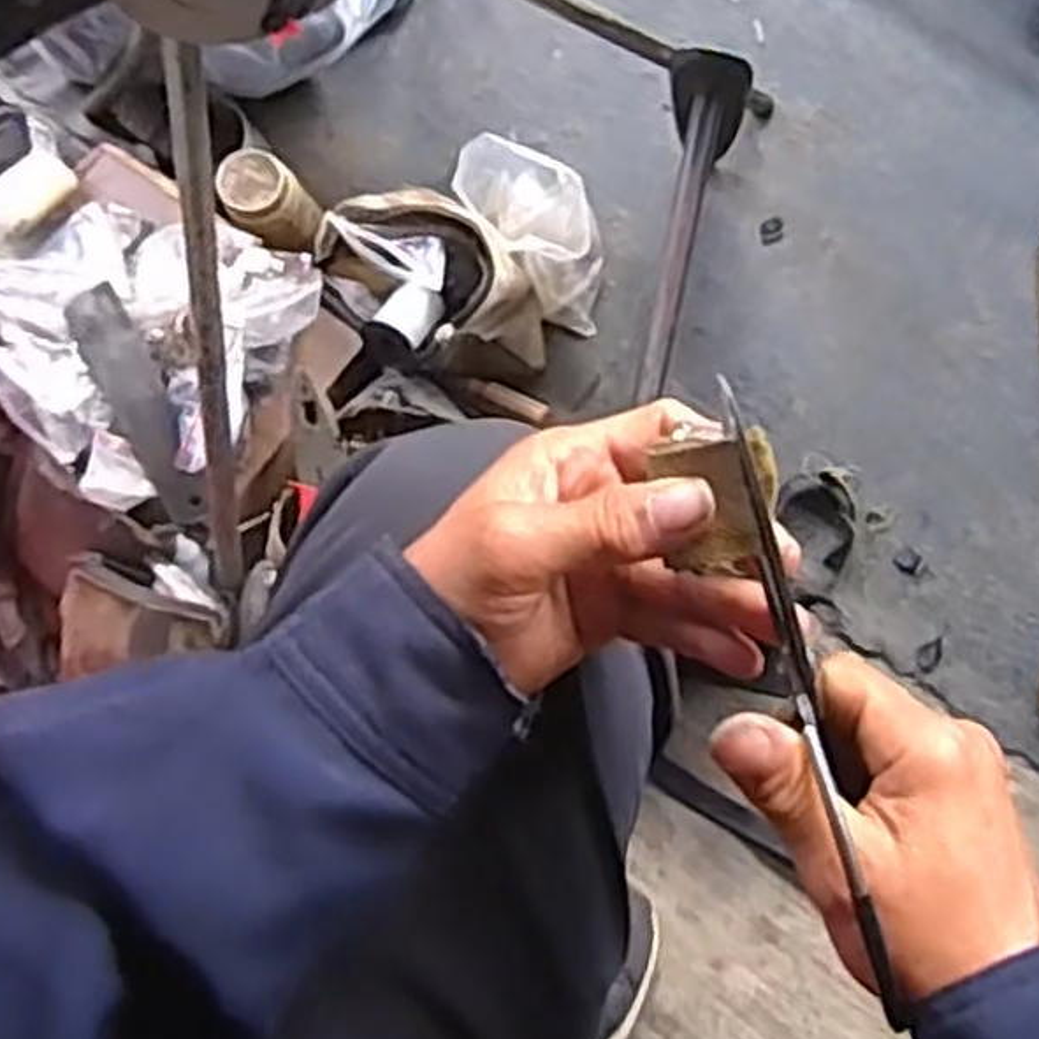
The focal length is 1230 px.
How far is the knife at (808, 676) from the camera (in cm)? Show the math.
Opposite edges: (733, 395), (894, 1031)
Physical size across the line of sight ≈ 19.2 cm
Size in pixels = sqrt((894 - 733)^2 + (1031 - 395)^2) = 656 px
Distance = focal length * physical size / size in pixels = 1230 * 19.2 / 656 = 36.0 cm
